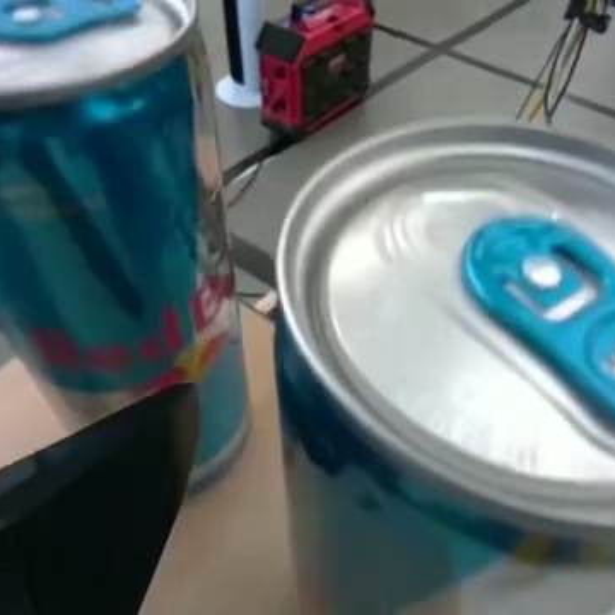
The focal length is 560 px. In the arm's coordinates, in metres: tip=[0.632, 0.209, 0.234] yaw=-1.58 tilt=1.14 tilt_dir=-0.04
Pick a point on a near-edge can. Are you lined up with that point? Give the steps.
Near-edge can: at (31, 103)
Spot straight below the gripper: (407, 408)
Error right in the picture: about -0.056 m
Error up in the picture: about 0.006 m
Picture right, in the arm's axes = (cos(yaw), sin(yaw)) = (cos(-1.58), sin(-1.58)) = (-0.009, -1.000)
Picture up, in the arm's axes = (-sin(yaw), cos(yaw)) = (1.000, -0.009)
Move = error right * picture right + error up * picture up = -0.056 * (-0.009, -1.000) + 0.006 * (1.000, -0.009) = (0.007, 0.056) m
Target = tip + move = (0.632, 0.209) + (0.007, 0.056) = (0.639, 0.265) m
Distance to move = sqrt(0.007^2 + 0.056^2) = 0.056 m
Lined up (within 0.02 m)? 0.056 >= 0.02, so no
